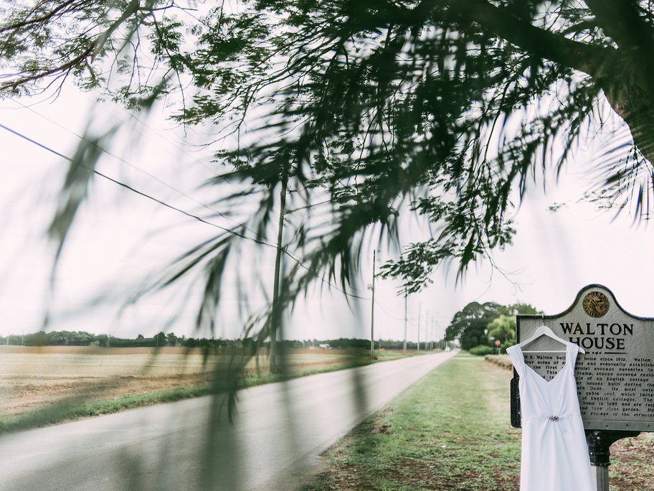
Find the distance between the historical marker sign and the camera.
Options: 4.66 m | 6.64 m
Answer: 4.66 m
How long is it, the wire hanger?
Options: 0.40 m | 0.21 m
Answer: 0.40 m
